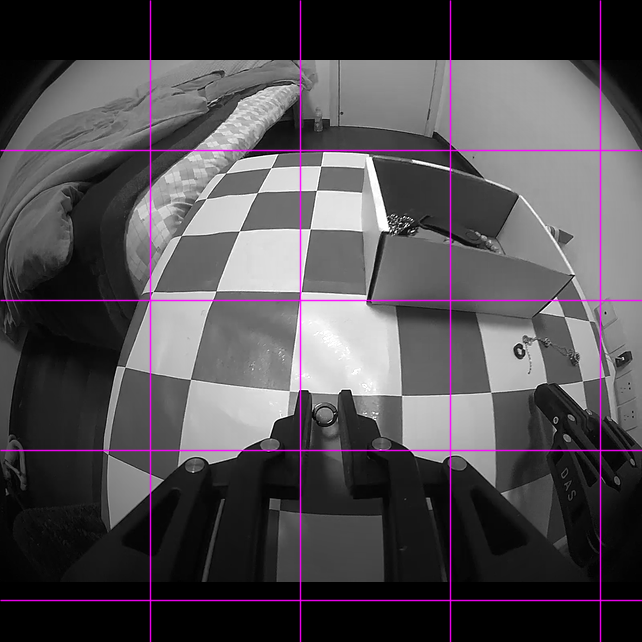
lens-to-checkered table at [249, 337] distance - 17.2 cm
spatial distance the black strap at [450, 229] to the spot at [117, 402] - 29.8 cm
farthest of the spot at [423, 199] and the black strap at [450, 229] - the spot at [423, 199]
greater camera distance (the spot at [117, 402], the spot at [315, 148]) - the spot at [315, 148]
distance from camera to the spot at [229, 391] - 15.4 cm
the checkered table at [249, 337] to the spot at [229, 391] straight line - 4.2 cm
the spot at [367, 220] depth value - 17.9 cm
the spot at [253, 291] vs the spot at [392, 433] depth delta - 5.1 cm
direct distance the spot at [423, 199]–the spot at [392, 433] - 21.4 cm
